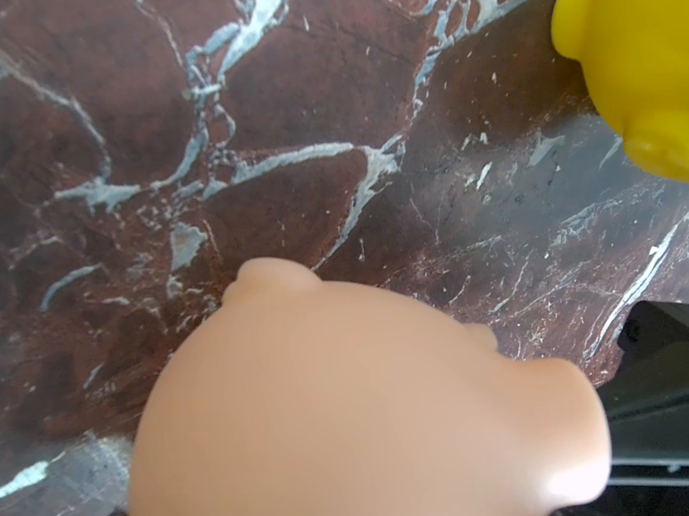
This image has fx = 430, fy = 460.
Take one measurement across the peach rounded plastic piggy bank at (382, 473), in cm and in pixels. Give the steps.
Physical size ≈ 8.8 cm
Edge pixels: (134, 457), (601, 488)
Size in pixels = √((601 − 134)² + (488 − 457)²) = 468 px
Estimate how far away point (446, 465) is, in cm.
7.4
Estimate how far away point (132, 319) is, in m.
0.128
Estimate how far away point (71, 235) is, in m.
0.113
